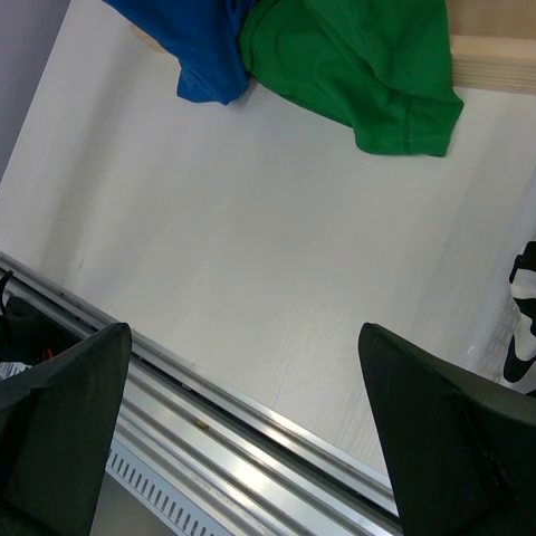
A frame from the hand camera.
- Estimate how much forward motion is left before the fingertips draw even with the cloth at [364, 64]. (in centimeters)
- Approximately 32.0 centimeters.
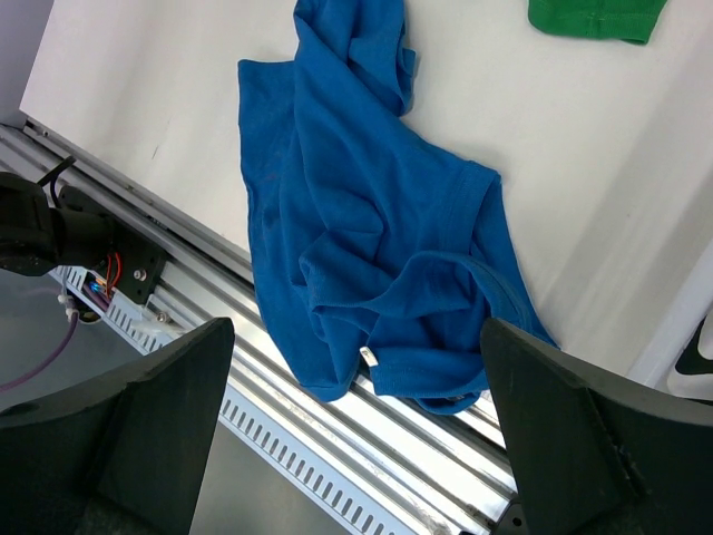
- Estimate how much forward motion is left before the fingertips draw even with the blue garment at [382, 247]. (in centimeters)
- Approximately 17.2 centimeters.
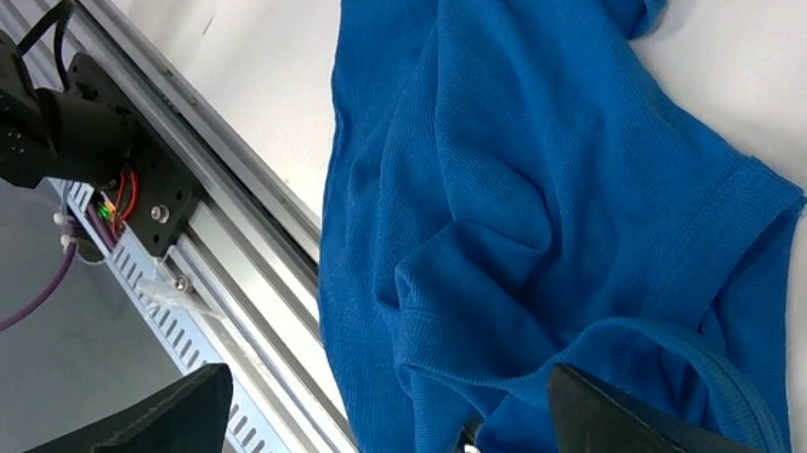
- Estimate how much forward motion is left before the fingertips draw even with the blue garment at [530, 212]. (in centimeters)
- Approximately 12.3 centimeters.
